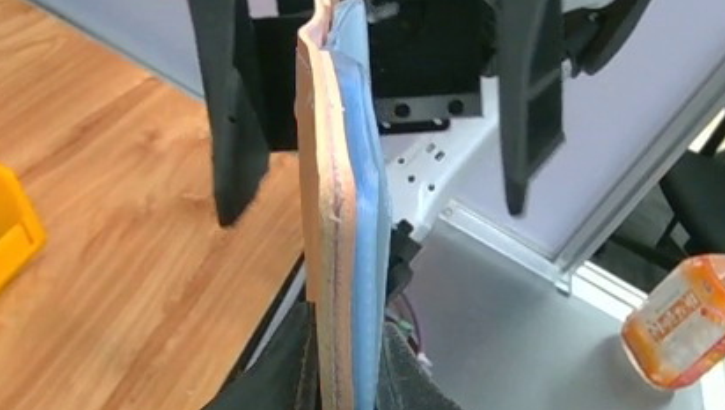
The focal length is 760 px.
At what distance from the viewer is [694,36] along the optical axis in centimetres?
80.0

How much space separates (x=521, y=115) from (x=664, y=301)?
0.720 meters

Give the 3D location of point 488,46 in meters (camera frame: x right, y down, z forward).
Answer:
(0.046, -0.057, 0.279)

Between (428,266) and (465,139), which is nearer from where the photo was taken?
(465,139)

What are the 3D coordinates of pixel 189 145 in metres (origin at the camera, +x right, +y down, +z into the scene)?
(-0.190, -0.065, 0.834)

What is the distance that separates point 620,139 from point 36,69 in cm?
65.4

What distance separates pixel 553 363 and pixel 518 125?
0.678 metres

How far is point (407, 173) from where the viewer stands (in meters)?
0.621

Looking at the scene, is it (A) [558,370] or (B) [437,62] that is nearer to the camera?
(B) [437,62]

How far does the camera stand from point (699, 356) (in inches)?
32.89

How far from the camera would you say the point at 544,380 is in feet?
2.668

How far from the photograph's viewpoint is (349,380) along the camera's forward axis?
0.293 feet

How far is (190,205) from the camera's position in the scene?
0.767m

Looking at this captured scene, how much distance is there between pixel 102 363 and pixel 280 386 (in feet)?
1.758

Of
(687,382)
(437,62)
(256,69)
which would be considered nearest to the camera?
(256,69)

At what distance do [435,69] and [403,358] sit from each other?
18.3 cm

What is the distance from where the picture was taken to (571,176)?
921 millimetres

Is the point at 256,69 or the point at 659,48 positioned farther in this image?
the point at 659,48

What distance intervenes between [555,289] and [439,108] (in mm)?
707

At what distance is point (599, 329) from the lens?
0.928 meters

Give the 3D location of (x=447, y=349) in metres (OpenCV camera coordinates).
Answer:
(0.088, 0.149, 0.783)

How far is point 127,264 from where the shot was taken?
67.4 centimetres

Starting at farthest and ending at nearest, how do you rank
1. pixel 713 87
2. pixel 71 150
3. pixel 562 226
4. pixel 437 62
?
pixel 562 226 → pixel 713 87 → pixel 71 150 → pixel 437 62
